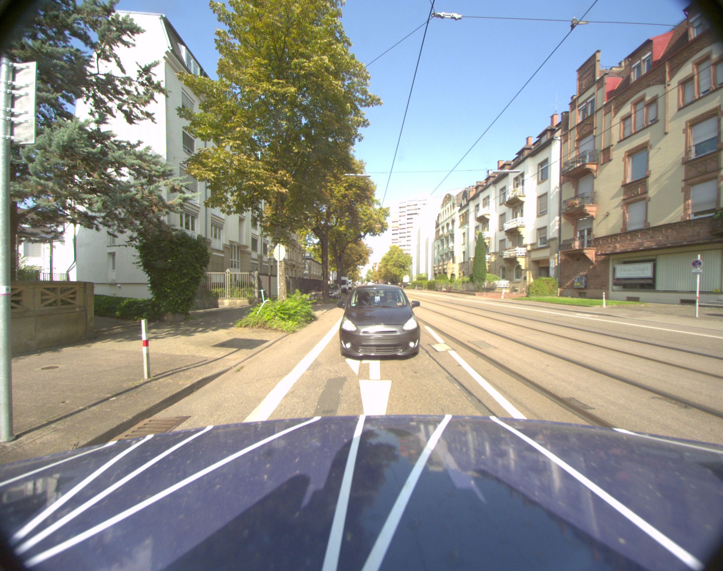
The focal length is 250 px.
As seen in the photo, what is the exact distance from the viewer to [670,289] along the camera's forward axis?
623 inches

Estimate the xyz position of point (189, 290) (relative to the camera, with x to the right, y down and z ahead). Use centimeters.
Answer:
(-612, 10, 899)

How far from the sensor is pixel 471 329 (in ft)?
28.3

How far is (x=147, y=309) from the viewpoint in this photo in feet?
30.4

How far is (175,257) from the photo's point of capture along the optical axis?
8348 mm

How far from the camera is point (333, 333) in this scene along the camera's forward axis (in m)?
8.59

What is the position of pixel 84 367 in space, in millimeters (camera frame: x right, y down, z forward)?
(-5223, 1478, 4770)

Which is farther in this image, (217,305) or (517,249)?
(517,249)

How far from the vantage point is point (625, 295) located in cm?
1847

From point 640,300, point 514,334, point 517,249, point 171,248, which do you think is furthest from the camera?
point 517,249

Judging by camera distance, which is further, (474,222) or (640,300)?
(474,222)

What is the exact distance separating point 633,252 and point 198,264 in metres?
25.6

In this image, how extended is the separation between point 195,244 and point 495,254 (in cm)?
3679

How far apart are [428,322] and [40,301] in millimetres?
10523

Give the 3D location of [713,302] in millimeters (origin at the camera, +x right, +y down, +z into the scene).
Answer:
(18798, 787, 13610)

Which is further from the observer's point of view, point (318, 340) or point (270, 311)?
point (270, 311)

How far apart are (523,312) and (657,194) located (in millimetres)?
12836

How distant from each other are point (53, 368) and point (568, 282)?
3118 centimetres

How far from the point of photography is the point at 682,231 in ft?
50.1

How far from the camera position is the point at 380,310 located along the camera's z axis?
6.38 metres

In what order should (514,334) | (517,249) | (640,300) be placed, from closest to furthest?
(514,334) → (640,300) → (517,249)

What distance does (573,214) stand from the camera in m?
22.8

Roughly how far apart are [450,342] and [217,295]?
19.2 metres
